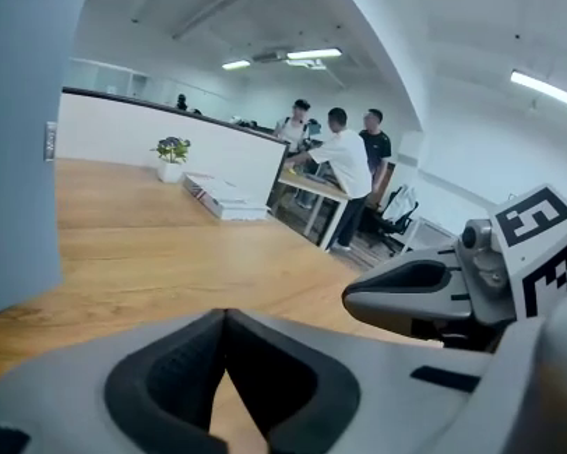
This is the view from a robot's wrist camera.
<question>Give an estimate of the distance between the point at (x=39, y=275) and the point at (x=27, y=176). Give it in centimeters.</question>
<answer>~10.9 cm</answer>
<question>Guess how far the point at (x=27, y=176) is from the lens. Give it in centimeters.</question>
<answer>~8.6 cm</answer>
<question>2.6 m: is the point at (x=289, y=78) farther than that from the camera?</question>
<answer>yes</answer>
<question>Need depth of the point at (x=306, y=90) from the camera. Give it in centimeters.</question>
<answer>~475.4 cm</answer>
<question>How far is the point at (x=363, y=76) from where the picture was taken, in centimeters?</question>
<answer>~406.4 cm</answer>
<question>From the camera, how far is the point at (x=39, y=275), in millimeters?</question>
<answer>~120 mm</answer>
